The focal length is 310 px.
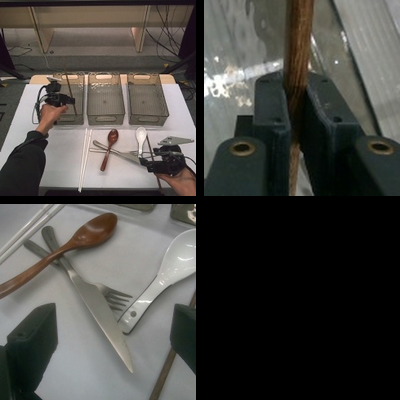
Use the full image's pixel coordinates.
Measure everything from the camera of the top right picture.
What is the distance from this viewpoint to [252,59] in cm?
19.7

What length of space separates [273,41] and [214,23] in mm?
52

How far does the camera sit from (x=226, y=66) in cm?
19.8

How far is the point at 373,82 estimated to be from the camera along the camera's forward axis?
270 mm

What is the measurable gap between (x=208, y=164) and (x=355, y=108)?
8.9cm

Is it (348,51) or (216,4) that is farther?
(216,4)

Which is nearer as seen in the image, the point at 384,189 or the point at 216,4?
the point at 384,189

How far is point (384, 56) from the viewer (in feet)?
0.943

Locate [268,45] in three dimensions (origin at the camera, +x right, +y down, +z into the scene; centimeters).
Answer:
(-2.0, -3.1, 18.0)

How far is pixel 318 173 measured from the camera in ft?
0.275

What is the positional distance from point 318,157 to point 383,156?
1.8 cm

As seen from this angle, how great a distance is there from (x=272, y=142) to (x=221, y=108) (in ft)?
0.392

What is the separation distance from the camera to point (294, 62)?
9.6 cm

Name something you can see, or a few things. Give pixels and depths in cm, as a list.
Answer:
- chopstick (301, 12): 8.8 cm

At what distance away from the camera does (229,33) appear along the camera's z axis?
0.205 meters

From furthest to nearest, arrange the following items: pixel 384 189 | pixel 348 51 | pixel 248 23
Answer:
pixel 248 23, pixel 348 51, pixel 384 189

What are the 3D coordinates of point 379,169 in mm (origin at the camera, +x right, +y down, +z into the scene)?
(15, 14, 67)

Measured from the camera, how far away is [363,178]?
6.9 cm
